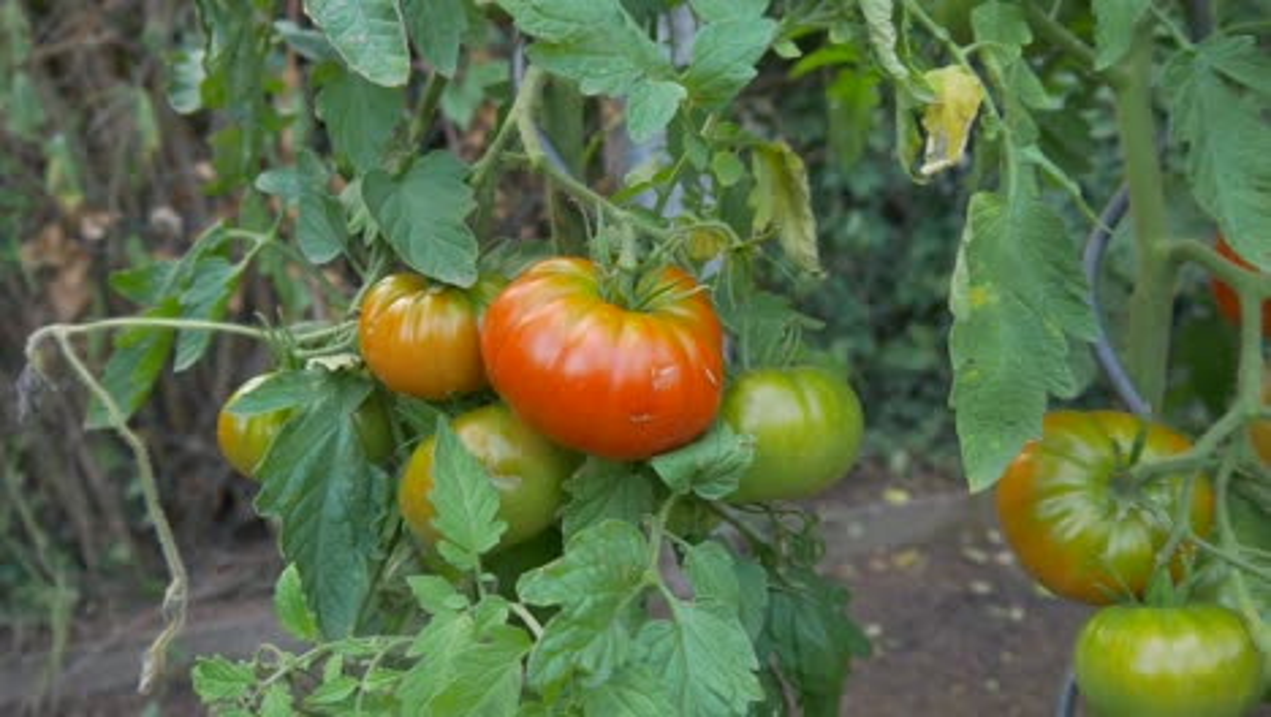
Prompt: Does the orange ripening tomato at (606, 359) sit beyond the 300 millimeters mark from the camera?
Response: yes

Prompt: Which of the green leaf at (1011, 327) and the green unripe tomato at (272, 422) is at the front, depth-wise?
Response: In the comparison between the green leaf at (1011, 327) and the green unripe tomato at (272, 422), the closer to the camera is the green leaf.

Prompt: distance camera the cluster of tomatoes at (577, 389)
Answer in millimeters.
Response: Along the camera's viewing axis, the cluster of tomatoes at (577, 389) is 711 millimeters out.

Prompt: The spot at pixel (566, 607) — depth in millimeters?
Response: The spot at pixel (566, 607) has a depth from the camera of 666 millimeters.

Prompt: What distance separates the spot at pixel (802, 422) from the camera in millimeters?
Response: From where the picture was taken, the spot at pixel (802, 422) is about 755 millimeters away.

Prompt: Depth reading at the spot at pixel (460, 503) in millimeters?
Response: The z-distance from the camera to the spot at pixel (460, 503) is 709 millimeters.

